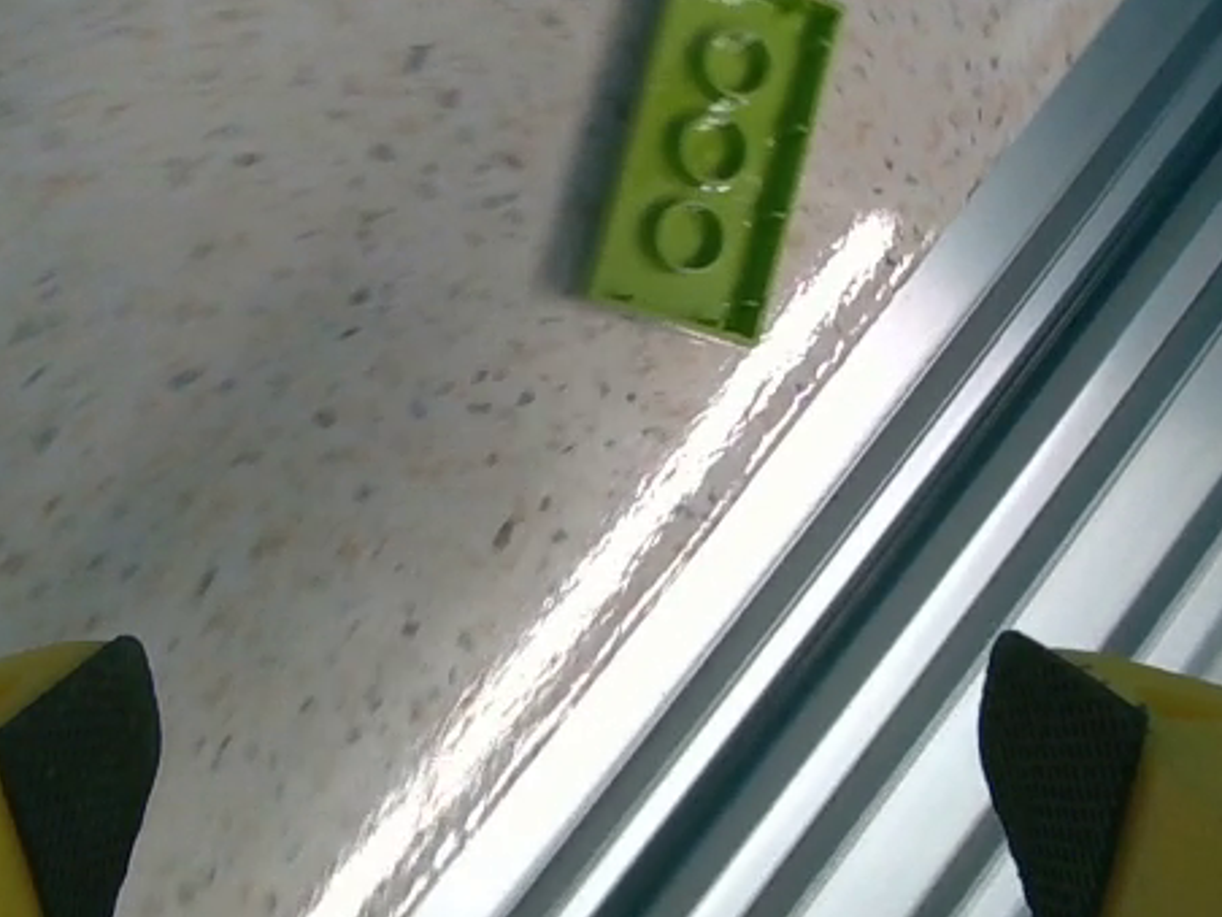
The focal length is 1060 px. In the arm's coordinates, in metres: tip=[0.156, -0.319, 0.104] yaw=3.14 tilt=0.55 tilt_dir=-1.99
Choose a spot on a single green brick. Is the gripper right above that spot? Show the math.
Single green brick: at (709, 147)
Spot straight below the gripper: (447, 522)
Error right in the image ≈ 0.045 m
Error up in the image ≈ 0.066 m
Image right, in the arm's axes = (cos(yaw), sin(yaw)) = (cos(3.14), sin(3.14)) = (-1.000, 0.002)
Image up, in the arm's axes = (-sin(yaw), cos(yaw)) = (-0.002, -1.000)
Move = error right × image right + error up × image up = 0.045 × (-1.000, 0.002) + 0.066 × (-0.002, -1.000) = (-0.045, -0.066) m
Goal = tip + move = (0.156, -0.319) + (-0.045, -0.066) = (0.111, -0.385) m
Length of the move = √((-0.045)² + (-0.066)²) = 0.080 m
Lined up (within 0.02 m)? 0.080 ≥ 0.02, so no
